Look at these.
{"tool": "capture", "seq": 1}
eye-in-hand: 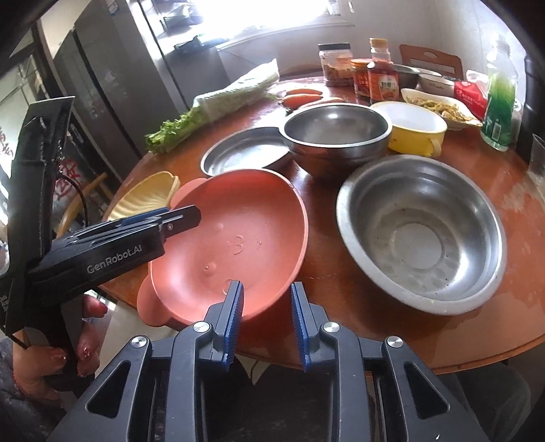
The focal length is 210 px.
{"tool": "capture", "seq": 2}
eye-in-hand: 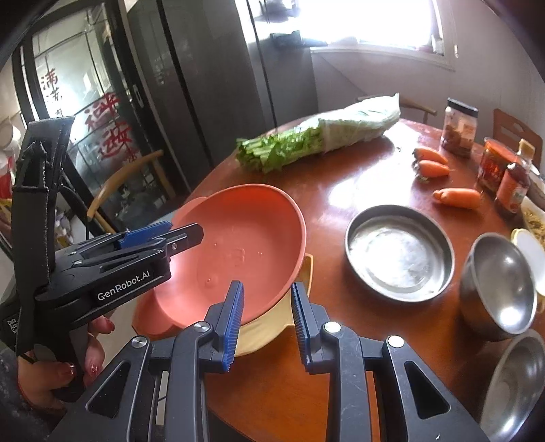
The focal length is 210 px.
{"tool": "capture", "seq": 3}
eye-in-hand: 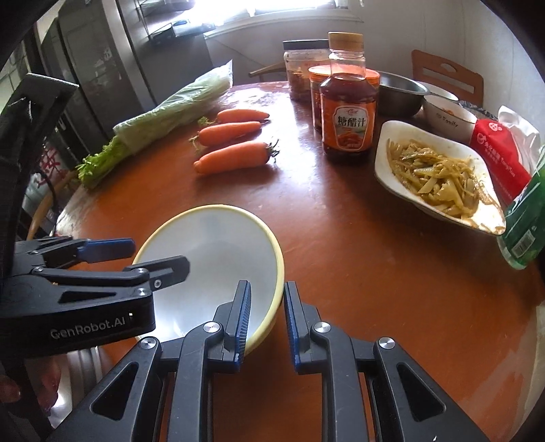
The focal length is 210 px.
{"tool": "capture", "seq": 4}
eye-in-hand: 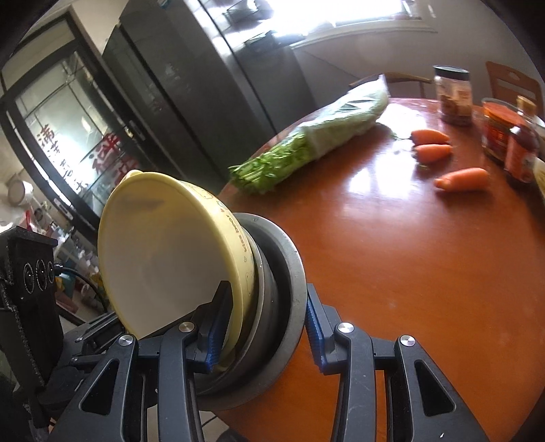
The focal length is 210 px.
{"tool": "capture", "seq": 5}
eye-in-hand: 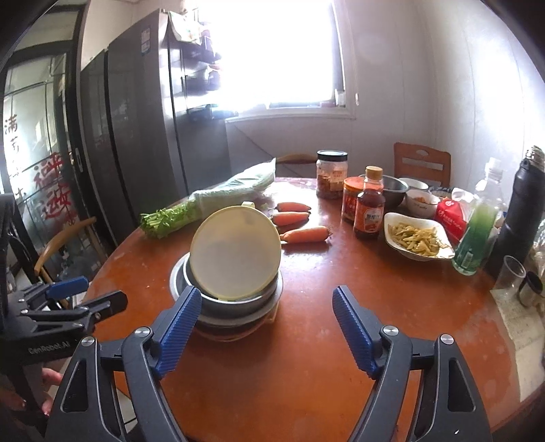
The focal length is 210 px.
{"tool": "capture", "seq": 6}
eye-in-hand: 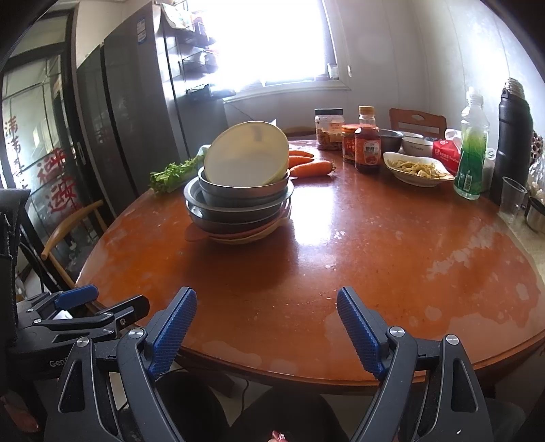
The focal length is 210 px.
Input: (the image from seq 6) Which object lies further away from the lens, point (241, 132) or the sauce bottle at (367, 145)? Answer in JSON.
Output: {"answer": "sauce bottle at (367, 145)"}
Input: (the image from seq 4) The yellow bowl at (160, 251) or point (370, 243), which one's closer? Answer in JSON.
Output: {"answer": "yellow bowl at (160, 251)"}
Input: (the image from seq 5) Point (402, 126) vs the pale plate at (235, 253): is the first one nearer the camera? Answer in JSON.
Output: {"answer": false}
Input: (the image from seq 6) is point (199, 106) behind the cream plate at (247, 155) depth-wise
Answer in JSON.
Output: {"answer": true}
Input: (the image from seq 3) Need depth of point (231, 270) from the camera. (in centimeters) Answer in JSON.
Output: {"answer_cm": 15.2}
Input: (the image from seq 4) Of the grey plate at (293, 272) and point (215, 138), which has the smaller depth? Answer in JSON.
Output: {"answer": "grey plate at (293, 272)"}
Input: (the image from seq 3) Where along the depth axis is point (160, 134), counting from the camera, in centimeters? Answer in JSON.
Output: {"answer_cm": 36.8}
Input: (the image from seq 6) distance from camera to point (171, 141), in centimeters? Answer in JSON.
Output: {"answer_cm": 91.8}
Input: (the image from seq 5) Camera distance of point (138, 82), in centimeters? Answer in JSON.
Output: {"answer_cm": 70.2}
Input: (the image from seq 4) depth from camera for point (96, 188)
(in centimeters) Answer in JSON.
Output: {"answer_cm": 107.9}
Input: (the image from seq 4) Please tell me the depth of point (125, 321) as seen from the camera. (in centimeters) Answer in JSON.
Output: {"answer_cm": 11.3}
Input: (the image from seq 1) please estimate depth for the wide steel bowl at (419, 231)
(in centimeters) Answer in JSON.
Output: {"answer_cm": 15.3}
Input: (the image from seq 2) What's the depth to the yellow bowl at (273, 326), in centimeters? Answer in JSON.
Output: {"answer_cm": 17.0}
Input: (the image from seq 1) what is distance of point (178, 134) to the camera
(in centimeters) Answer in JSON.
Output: {"answer_cm": 40.3}
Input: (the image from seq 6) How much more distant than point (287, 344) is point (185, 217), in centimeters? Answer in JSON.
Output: {"answer_cm": 21.1}
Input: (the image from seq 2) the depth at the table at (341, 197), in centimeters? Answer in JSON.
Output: {"answer_cm": 29.8}
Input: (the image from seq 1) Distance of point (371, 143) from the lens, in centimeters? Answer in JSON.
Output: {"answer_cm": 14.9}
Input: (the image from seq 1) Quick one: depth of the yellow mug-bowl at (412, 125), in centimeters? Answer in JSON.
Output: {"answer_cm": 22.9}
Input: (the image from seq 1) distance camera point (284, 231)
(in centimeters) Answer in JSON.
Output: {"answer_cm": 16.9}
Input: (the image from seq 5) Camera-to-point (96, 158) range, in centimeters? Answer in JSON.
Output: {"answer_cm": 106.4}
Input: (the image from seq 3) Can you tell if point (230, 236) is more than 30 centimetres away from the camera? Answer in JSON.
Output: {"answer": false}
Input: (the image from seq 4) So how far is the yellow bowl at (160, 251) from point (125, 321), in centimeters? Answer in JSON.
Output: {"answer_cm": 5.8}
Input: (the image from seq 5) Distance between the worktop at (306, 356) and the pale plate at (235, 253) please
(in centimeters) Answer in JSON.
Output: {"answer_cm": 15.3}
